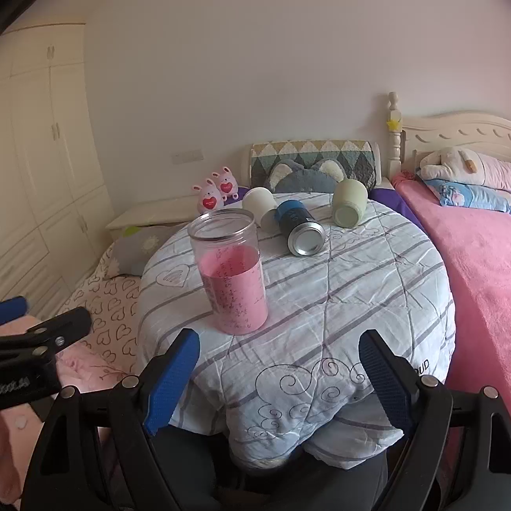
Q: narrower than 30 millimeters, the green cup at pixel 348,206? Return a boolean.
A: False
